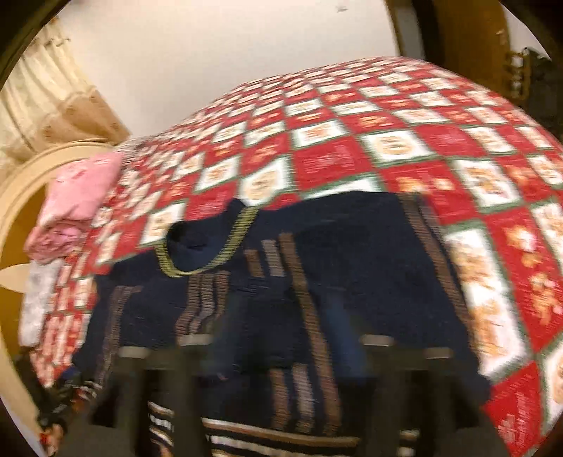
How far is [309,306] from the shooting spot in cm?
15.0

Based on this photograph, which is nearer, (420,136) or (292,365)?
(292,365)

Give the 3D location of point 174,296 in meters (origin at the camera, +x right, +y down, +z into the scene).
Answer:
(-0.111, 0.055, 0.195)

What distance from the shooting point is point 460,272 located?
13.6 cm

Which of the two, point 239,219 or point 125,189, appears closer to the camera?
point 239,219

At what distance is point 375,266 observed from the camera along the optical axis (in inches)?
5.57

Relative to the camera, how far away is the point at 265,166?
1.035 feet

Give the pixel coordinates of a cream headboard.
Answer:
[21,190]

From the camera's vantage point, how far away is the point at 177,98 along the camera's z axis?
4.171 ft

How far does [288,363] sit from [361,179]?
0.641 feet

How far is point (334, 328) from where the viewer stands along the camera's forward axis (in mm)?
134

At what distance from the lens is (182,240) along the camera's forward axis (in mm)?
264

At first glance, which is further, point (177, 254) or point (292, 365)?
point (177, 254)

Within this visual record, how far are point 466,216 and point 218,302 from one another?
0.252 meters

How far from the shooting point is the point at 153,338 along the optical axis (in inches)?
6.72

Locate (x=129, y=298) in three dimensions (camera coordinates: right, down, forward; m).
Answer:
(-0.184, 0.067, 0.204)

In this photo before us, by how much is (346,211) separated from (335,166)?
10.4cm

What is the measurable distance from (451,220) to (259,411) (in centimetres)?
23.2
